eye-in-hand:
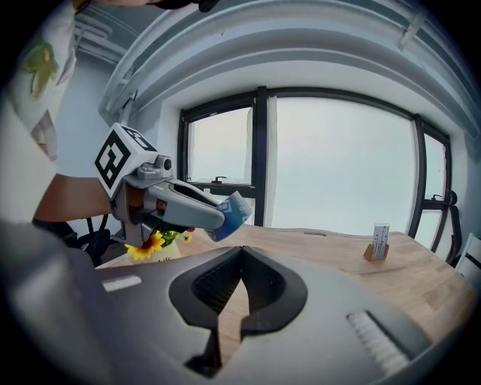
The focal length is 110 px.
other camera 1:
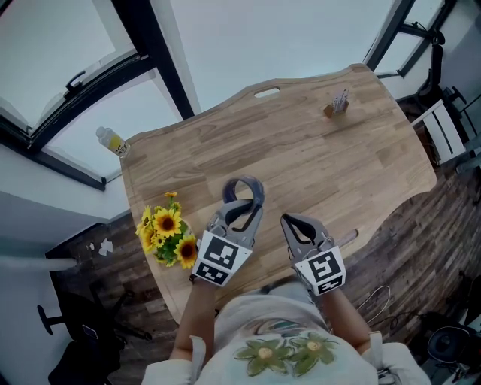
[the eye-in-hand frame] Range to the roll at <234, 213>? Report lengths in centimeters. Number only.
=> 15.3
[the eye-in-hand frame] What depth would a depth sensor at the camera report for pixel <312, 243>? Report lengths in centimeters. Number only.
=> 43.5
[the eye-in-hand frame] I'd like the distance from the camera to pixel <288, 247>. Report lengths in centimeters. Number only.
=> 42.6
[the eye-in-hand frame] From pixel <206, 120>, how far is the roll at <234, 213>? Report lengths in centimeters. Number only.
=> 121.2
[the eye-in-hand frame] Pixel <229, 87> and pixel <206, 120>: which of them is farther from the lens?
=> pixel <206, 120>
